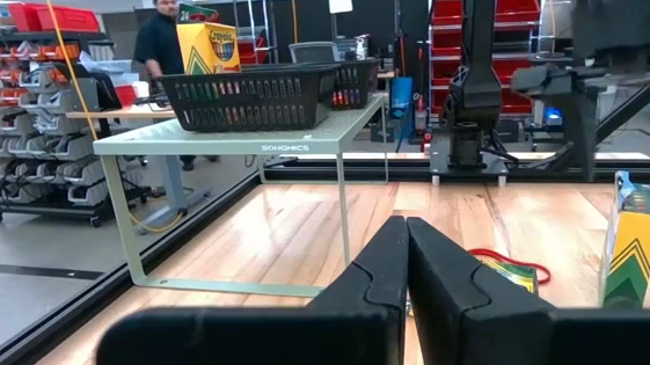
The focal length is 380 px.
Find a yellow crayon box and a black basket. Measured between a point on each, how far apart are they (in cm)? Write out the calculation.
Yellow crayon box: pixel (209, 45), depth ≈ 34.1 cm
Black basket: pixel (270, 97), depth ≈ 33.3 cm
Offset across the image ≈ 7.7 cm
Depth offset = 34.1 - 33.3 = 0.8 cm
Straight-line distance = √(offset across the image² + depth offset²) = √(7.7² + 0.8²) = 7.7 cm
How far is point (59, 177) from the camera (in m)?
2.32
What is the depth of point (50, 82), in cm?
217.2
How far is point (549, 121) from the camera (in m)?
3.58
